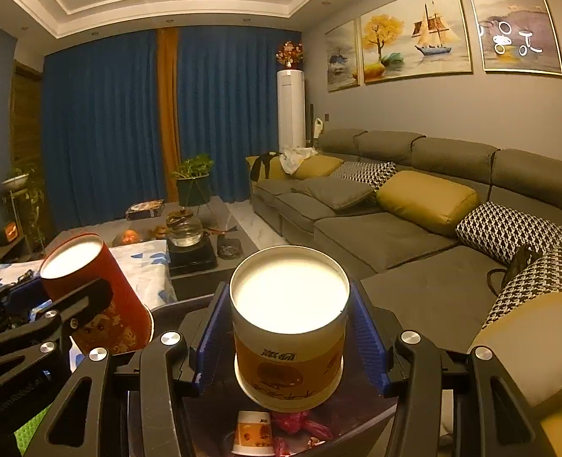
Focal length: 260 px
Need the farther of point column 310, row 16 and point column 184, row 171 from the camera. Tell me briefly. Point column 310, row 16, I'd say.
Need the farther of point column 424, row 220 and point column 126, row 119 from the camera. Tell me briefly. Point column 126, row 119, I'd say.
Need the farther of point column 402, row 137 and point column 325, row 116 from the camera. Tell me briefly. Point column 325, row 116, I'd say.
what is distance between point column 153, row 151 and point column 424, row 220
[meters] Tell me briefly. Close to 2.95 m.
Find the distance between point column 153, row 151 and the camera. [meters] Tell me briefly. Somewhere near 2.82 m.
